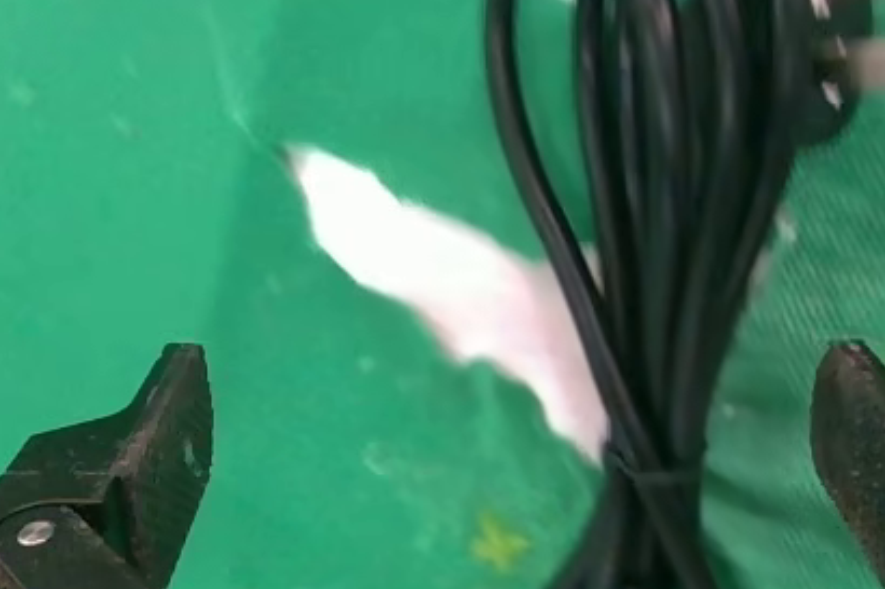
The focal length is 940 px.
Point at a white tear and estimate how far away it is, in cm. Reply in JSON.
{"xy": [456, 277], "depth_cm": 20.5}
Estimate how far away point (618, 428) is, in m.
0.177
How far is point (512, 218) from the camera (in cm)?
19.8
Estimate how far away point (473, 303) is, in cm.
20.5
